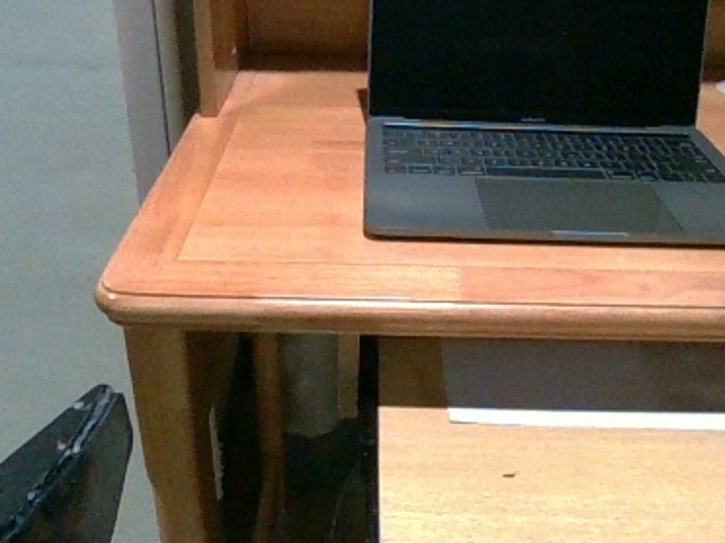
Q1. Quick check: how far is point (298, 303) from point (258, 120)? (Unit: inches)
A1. 10.5

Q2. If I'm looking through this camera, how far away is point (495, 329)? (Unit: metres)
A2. 0.403

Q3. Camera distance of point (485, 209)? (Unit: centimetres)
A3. 50.0

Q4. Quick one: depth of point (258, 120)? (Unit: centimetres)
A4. 63.1

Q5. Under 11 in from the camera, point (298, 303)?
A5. No

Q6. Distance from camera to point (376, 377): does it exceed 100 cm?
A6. No

